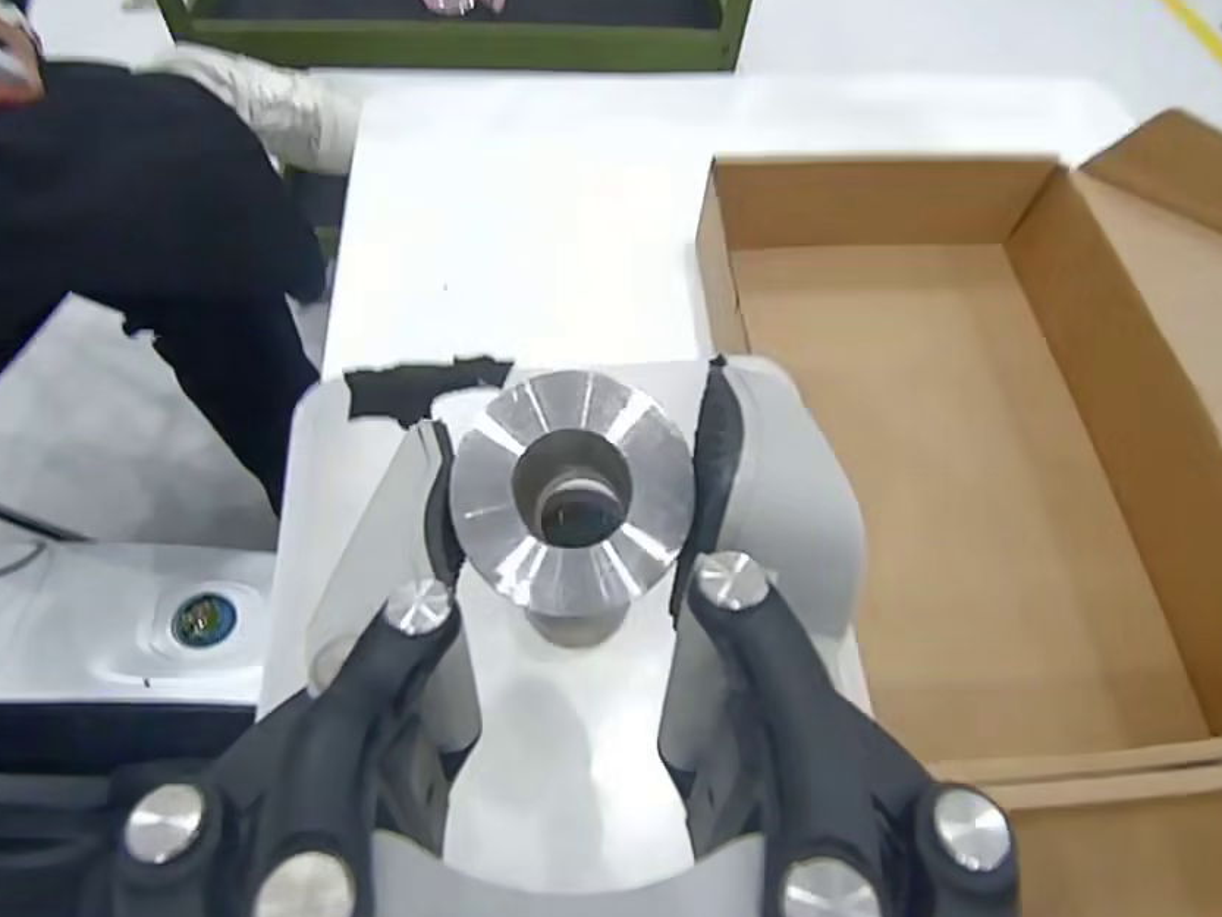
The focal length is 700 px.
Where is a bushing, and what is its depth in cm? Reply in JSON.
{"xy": [508, 509], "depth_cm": 10.7}
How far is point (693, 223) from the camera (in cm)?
45.6
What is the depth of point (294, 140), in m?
0.66
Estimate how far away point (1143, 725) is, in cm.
30.1
